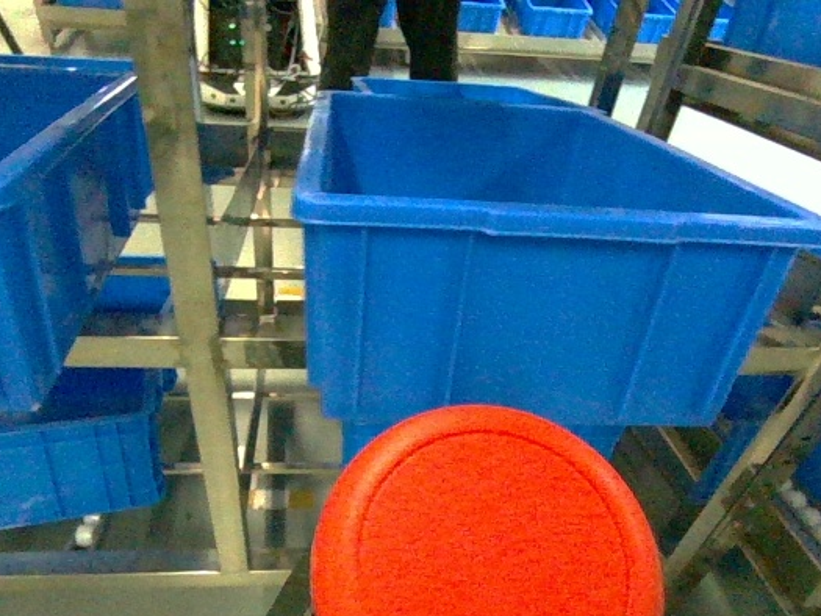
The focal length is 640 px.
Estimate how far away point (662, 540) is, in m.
0.954
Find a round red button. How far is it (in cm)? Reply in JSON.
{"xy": [488, 577], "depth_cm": 6.6}
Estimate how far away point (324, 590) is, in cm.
6.7
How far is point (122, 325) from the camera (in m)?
0.594
